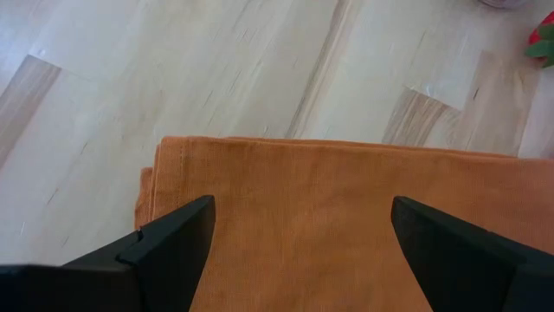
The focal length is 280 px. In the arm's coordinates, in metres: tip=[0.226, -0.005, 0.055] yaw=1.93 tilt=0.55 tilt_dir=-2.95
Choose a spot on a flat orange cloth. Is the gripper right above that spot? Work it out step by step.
Flat orange cloth: pixel (346, 208)
Spot straight below the gripper: (288, 209)
Offset right in the picture ≈ 0.033 m
Offset up in the picture ≈ 0.000 m
Picture right, in the arm's axes = (cos(yaw), sin(yaw)) = (cos(1.93), sin(1.93)) = (-0.352, 0.936)
Picture up, in the arm's axes = (-sin(yaw), cos(yaw)) = (-0.936, -0.352)
Move = offset right × picture right + offset up × picture up = 0.033 × (-0.352, 0.936) + 0.000 × (-0.936, -0.352) = (-0.012, 0.031) m
Goal = tip + move = (0.226, -0.005) + (-0.012, 0.031) = (0.214, 0.026) m
Distance to move = √((-0.012)² + 0.031²) = 0.033 m
Lined up (within 0.02 m)? 0.033 ≥ 0.02, so no
